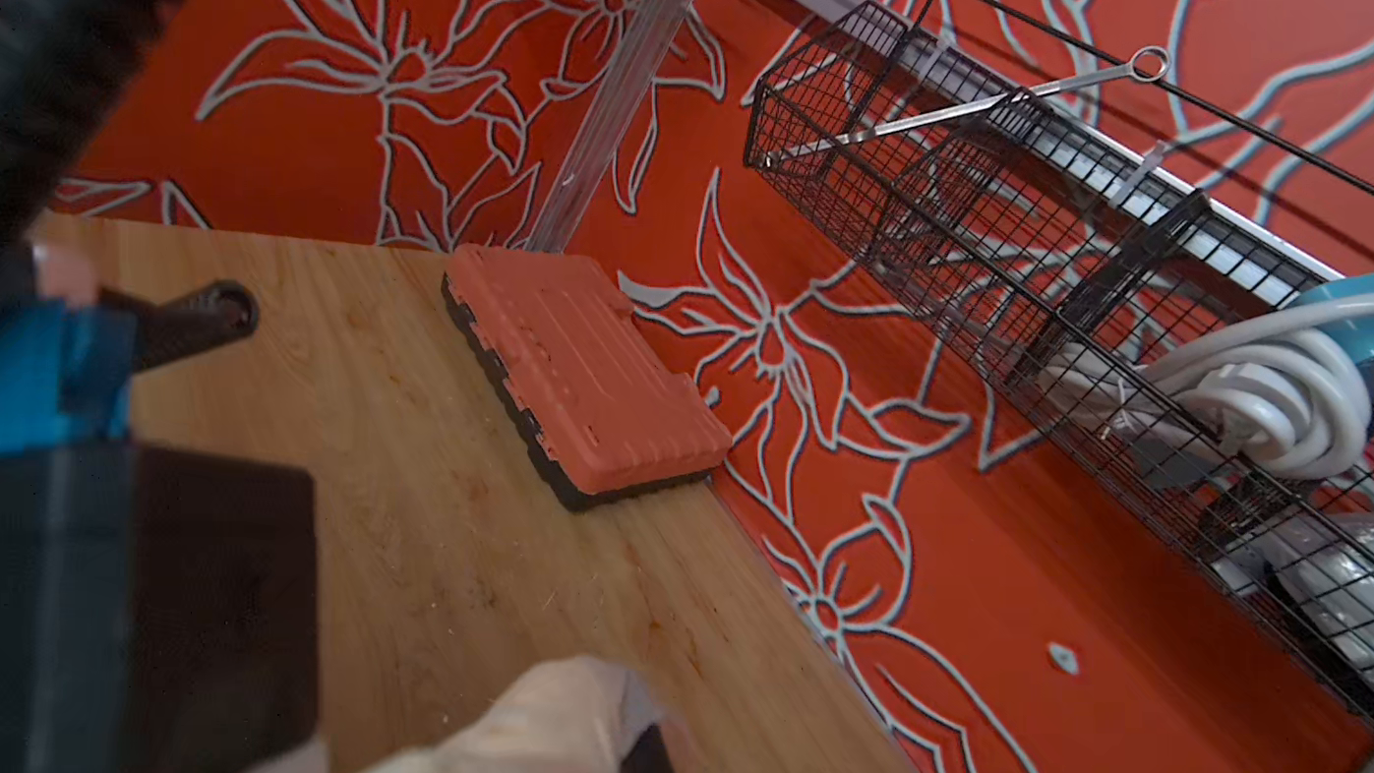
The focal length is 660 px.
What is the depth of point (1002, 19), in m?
0.50
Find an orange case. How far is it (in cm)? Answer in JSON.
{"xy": [618, 424], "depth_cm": 54.8}
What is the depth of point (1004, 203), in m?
0.49
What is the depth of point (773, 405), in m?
0.65
